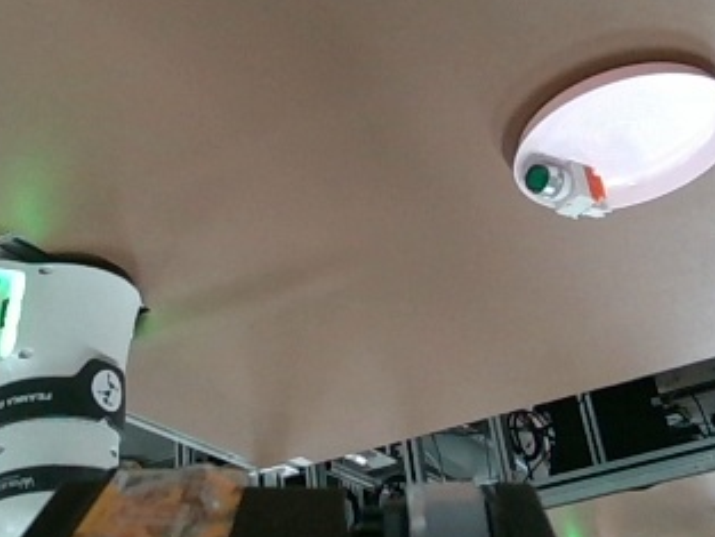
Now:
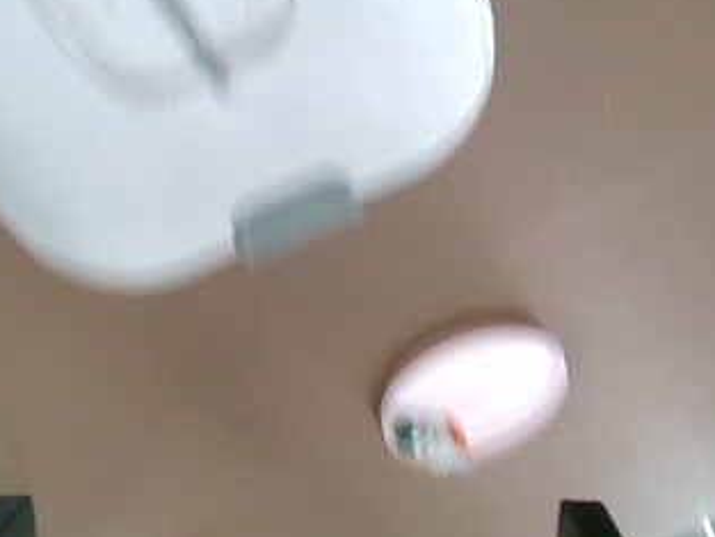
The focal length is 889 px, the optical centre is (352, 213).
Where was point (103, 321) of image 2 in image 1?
[211, 3]
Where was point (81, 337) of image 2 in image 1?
[183, 21]
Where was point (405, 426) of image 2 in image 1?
[540, 167]
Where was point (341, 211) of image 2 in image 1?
out of view
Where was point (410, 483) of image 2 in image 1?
[532, 231]
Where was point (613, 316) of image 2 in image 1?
out of view
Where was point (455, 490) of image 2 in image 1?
[580, 244]
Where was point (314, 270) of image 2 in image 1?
out of view
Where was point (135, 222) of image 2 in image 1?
out of view
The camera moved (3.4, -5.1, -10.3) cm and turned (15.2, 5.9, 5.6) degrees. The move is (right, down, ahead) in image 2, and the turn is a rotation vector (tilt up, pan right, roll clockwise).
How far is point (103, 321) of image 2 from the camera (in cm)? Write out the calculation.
Match in image 1: (211, 3)
Lens distortion: small
Corrected for the turn = (211, 3) rotated by (-15.2, -5.9, -5.6) degrees = (111, 260)
Disparity in y = 260 − 321 = -61 px
Pixels from centre = 260 − 213 = 47 px
Depth = (focal length × move down − pixels from centre × move ahead) ÷ disparity = (889 × (-5.1) − 47 × (-10.3)) ÷ (-61) = (-4533.9 − (-484.1)) ÷ (-61) = -4049.8 ÷ (-61) = 66.4 cm
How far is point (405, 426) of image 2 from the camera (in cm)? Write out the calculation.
Match in image 1: (540, 167)
Lens distortion: small
Corrected for the turn = (540, 167) rotated by (-15.2, -5.9, -5.6) degrees = (455, 391)
Disparity in x = 455 − 405 = 50 px
Pixels from centre = 455 − 352 = 103 px
Depth = (focal length × move right − pixels from centre × move ahead) ÷ disparity = (889 × 3.4 − 103 × (-10.3)) ÷ 50 = (3022.6 − (-1060.9)) ÷ 50 = 4083.5 ÷ 50 = 81.7 cm
